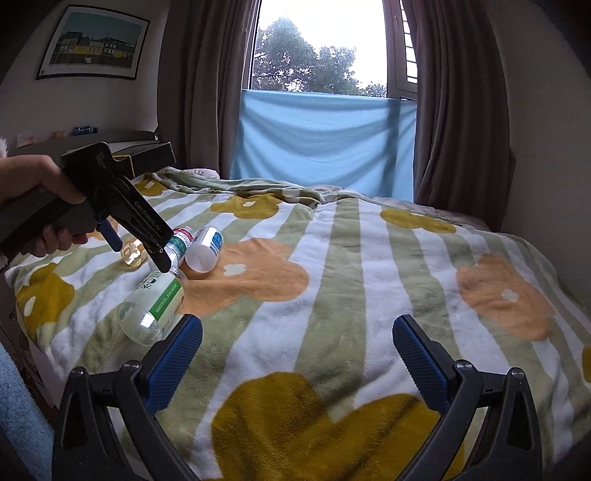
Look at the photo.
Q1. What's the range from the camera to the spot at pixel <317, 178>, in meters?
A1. Around 1.256m.

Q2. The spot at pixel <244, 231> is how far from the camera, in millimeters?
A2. Estimated at 566mm.

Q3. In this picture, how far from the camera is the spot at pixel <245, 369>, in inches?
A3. Maybe 7.9in.

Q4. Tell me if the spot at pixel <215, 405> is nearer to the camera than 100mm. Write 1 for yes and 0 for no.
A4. 0

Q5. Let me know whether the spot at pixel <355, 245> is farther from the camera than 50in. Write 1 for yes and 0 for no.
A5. 0

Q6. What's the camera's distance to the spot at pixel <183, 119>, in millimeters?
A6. Looks like 1094mm.

